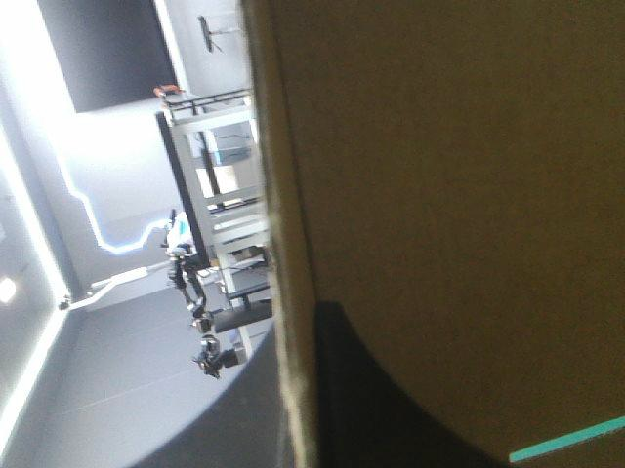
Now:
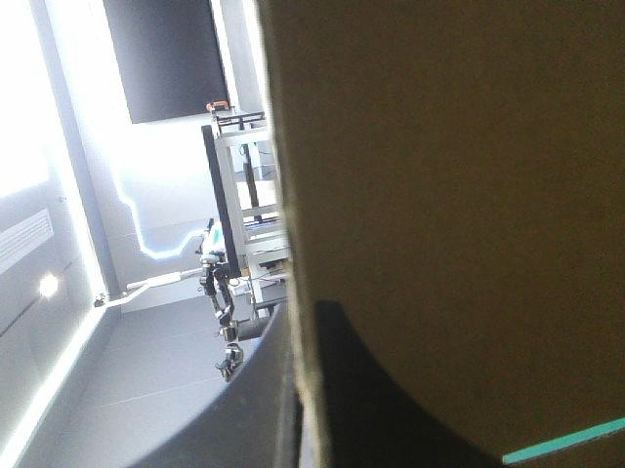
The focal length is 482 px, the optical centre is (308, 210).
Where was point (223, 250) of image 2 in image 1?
[190, 242]
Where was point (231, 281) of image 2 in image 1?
[201, 272]
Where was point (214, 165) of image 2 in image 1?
[173, 155]
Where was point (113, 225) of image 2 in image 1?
[68, 223]
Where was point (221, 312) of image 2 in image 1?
[193, 305]
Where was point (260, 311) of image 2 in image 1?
[233, 301]
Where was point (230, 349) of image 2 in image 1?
[206, 341]
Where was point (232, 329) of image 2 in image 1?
[206, 320]
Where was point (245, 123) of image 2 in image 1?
[198, 107]
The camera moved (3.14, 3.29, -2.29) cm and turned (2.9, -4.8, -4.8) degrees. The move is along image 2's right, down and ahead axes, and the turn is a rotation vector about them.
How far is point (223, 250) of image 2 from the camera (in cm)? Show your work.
Same point in image 1: (190, 242)
Lens distortion: small
With the camera's turn undone = (190, 242) rotated by (-2.9, 4.8, 4.8) degrees = (228, 258)
Disparity in y = 258 − 250 = 8 px, too small to triangulate
Estimated depth ≈ 232.3 cm
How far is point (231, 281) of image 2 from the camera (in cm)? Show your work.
Same point in image 1: (201, 272)
Lens distortion: small
With the camera's turn undone = (201, 272) rotated by (-2.9, 4.8, 4.8) degrees = (236, 288)
Disparity in y = 288 − 281 = 7 px, too small to triangulate
Estimated depth ≈ 257.3 cm
